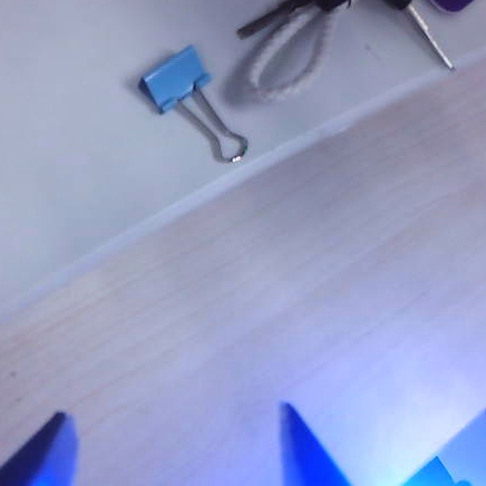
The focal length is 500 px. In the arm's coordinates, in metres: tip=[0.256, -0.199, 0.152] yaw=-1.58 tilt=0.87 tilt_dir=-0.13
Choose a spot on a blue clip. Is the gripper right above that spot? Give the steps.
Blue clip: at (180, 78)
Where the gripper would land: (153, 412)
Gap right in the picture: about -0.002 m
Gap up in the picture: about 0.125 m
Picture right, in the arm's axes = (cos(yaw), sin(yaw)) = (cos(-1.58), sin(-1.58)) = (-0.009, -1.000)
Picture up, in the arm's axes = (-sin(yaw), cos(yaw)) = (1.000, -0.009)
Move = gap right * picture right + gap up * picture up = -0.002 * (-0.009, -1.000) + 0.125 * (1.000, -0.009) = (0.125, 0.001) m
Target = tip + move = (0.256, -0.199) + (0.125, 0.001) = (0.381, -0.198) m
Length of the move = sqrt(0.125^2 + 0.001^2) = 0.125 m
Lined up (within 0.02 m)? 0.125 >= 0.02, so no
